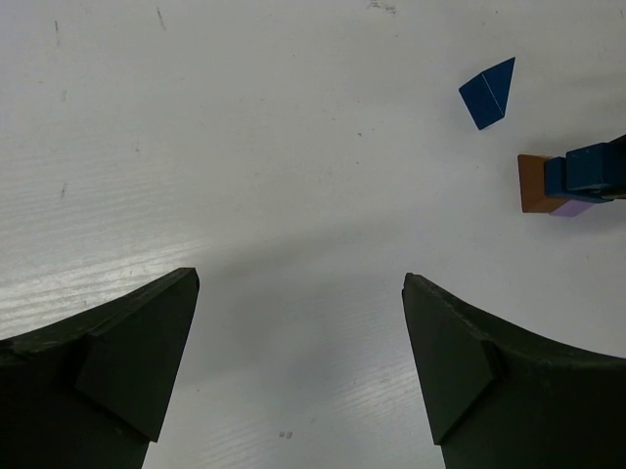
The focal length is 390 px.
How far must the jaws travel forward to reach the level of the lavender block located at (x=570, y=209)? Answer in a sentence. Along the tool axis, the lavender block located at (x=570, y=209) sits beyond the tool tip by 15.3 centimeters.
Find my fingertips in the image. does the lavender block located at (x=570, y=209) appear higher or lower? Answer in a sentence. The lavender block located at (x=570, y=209) is higher in the image.
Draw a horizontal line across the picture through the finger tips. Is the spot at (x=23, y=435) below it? Yes.
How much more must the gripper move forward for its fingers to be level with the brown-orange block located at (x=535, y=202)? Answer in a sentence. In the gripper's forward direction, the gap from the tips to the brown-orange block located at (x=535, y=202) measures 14.9 centimeters.
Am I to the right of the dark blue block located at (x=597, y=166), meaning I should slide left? no
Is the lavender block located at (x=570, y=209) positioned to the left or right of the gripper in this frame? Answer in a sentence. In this image, the lavender block located at (x=570, y=209) sits on the gripper's right.
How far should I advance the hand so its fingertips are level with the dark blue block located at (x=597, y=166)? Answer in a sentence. The forward offset of the dark blue block located at (x=597, y=166) from the gripper's fingertips along the approach axis is 13.4 centimeters.
